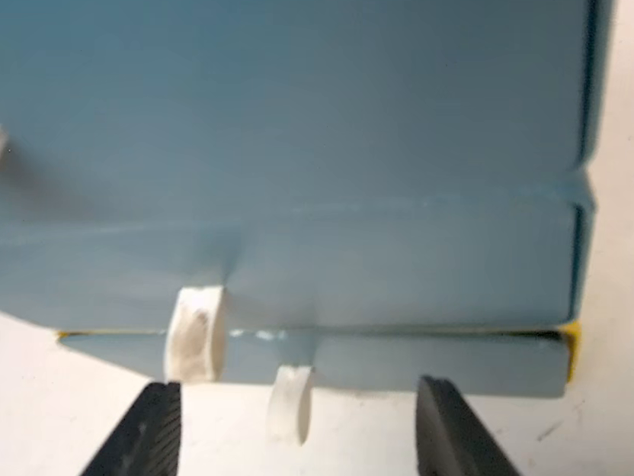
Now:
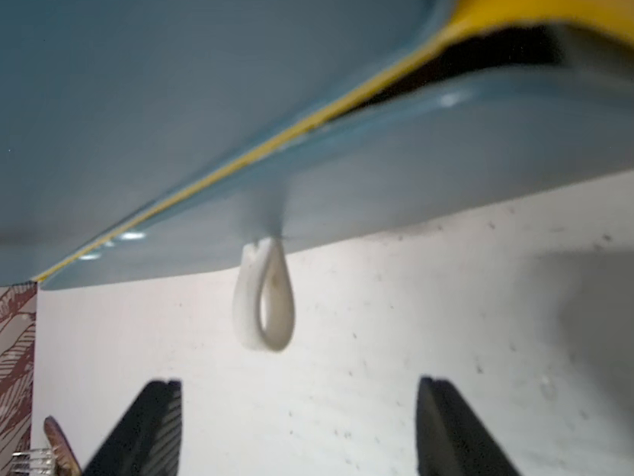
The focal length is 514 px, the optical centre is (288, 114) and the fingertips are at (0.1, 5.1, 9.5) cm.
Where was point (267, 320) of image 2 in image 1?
[297, 423]
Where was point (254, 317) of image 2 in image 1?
[293, 418]
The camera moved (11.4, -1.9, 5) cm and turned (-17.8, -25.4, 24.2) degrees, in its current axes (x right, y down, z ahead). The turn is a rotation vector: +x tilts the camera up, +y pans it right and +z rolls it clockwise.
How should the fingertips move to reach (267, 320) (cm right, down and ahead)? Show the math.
Same point in image 1: (297, 423)
Lens distortion: small
With the camera's turn undone = (297, 423) rotated by (17.8, 25.4, -24.2) degrees = (625, 188)
Parallax in x = 625 - 267 = 358 px
Pixels from centre = 625 - 288 = 337 px
Depth = (focal length × move right - pixels from centre × move ahead) / parallax = (514 × 11.4 - 337 × 5) / 358 = (5859.6 - 1685) / 358 = 4174.6 / 358 = 11.7 cm
Right of the camera ≈ -0.5 cm
Down from the camera ≈ 4.4 cm
From the fingertips = (right, down, depth) - fingertips = (-0.5, 4.4, 11.7) - (0.1, 5.1, 9.5) = (-0.6, -0.7, 2.2) cm
Between the fingers? no
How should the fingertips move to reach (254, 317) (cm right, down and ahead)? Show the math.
Same point in image 1: (293, 418)
Lens distortion: small
With the camera's turn undone = (293, 418) rotated by (17.8, 25.4, -24.2) degrees = (618, 185)
Parallax in x = 618 - 254 = 364 px
Pixels from centre = 618 - 288 = 330 px
Depth = (focal length × move right - pixels from centre × move ahead) / parallax = (514 × 11.4 - 330 × 5) / 364 = (5859.6 - 1650) / 364 = 4209.6 / 364 = 11.6 cm
Right of the camera ≈ -0.8 cm
Down from the camera ≈ 4.3 cm
From the fingertips = (right, down, depth) - fingertips = (-0.8, 4.3, 11.6) - (0.1, 5.1, 9.5) = (-0.9, -0.8, 2.1) cm
Between the fingers? no
